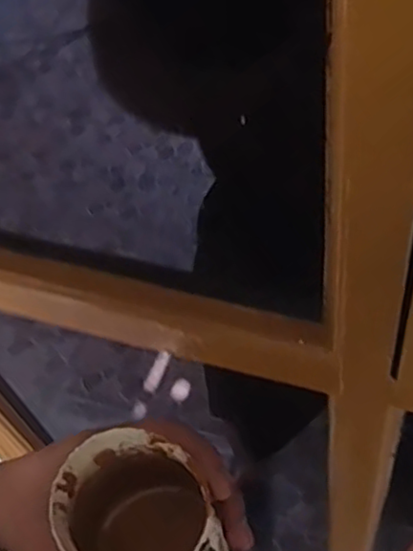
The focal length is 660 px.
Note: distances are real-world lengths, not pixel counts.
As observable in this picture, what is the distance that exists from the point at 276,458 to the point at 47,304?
1128 millimetres

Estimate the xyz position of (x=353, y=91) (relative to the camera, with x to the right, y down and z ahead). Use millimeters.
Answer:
(59, -72, 269)

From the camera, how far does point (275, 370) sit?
18.00 inches

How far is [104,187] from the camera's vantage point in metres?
2.510

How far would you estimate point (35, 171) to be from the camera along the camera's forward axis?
2615mm

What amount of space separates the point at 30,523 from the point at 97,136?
2.432 metres

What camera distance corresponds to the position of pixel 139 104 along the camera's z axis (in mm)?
726

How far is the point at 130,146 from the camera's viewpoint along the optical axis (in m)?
2.571

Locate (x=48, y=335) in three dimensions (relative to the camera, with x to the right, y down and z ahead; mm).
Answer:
(-189, 76, 825)

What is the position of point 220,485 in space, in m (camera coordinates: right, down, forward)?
(0.006, 0.096, 0.293)

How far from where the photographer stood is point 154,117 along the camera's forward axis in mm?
745

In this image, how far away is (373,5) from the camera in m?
0.249

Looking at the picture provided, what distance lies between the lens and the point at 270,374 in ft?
1.507

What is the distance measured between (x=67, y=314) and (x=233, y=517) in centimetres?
23.6

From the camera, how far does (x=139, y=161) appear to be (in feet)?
8.219
